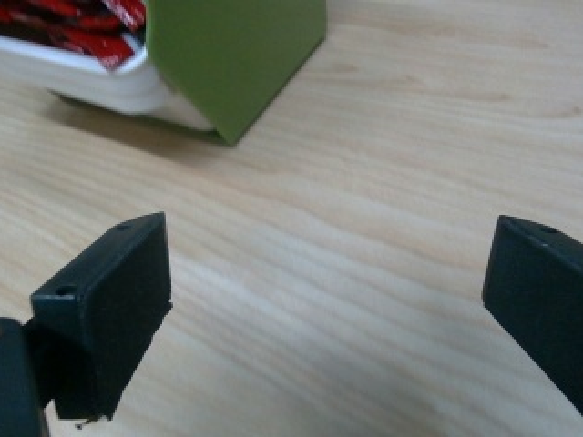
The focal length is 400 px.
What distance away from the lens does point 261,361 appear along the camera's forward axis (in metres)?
0.13

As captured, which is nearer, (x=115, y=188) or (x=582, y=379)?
(x=582, y=379)

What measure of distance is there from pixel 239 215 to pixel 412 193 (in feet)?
0.25

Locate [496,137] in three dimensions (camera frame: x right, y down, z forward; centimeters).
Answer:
(9.8, -3.9, 18.9)

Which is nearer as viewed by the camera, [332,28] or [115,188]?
[115,188]

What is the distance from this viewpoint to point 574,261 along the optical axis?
0.07 m

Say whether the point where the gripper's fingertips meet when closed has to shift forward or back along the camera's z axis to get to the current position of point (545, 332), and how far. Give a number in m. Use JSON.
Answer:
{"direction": "back", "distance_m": 0.035}

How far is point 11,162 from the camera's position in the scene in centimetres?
21.6

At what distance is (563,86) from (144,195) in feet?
0.73

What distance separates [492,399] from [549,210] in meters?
0.08

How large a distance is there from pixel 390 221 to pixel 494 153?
0.208 ft

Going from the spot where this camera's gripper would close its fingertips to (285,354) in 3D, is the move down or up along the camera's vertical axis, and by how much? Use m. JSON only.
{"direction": "down", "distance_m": 0.040}

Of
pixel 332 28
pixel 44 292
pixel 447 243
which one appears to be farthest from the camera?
pixel 332 28

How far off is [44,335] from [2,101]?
10.50 inches

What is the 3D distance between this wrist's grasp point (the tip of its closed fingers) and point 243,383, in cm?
5.6

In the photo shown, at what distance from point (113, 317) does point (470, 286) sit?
12.1 cm

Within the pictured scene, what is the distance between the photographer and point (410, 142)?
193 mm

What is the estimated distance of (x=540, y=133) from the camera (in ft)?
0.62

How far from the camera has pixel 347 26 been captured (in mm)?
271

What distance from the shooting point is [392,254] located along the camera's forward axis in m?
0.15

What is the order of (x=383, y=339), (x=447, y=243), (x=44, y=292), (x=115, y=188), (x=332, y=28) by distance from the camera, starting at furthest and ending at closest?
(x=332, y=28)
(x=115, y=188)
(x=447, y=243)
(x=383, y=339)
(x=44, y=292)

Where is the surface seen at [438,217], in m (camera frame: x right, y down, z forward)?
(0.060, 0.000, 0.163)

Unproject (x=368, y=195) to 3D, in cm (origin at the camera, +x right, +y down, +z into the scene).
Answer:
(3.4, -1.0, 17.5)

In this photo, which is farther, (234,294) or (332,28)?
(332,28)

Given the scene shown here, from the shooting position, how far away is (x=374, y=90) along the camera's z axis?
223mm

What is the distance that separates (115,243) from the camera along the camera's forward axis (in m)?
0.08

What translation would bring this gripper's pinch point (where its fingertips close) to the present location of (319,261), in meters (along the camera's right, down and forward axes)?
(0.003, 0.010, 0.044)
